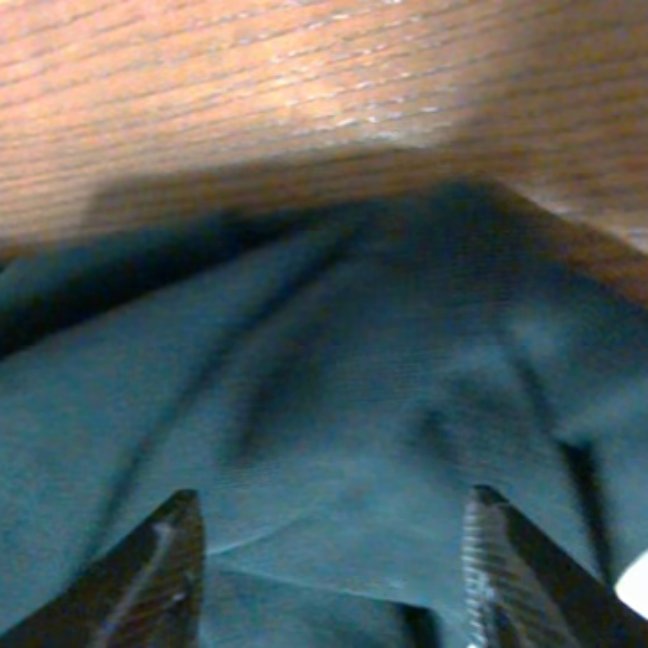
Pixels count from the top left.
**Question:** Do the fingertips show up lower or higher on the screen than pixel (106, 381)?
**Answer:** Lower

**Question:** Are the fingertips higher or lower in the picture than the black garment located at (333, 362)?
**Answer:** Lower

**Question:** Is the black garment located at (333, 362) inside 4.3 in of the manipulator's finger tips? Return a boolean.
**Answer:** True

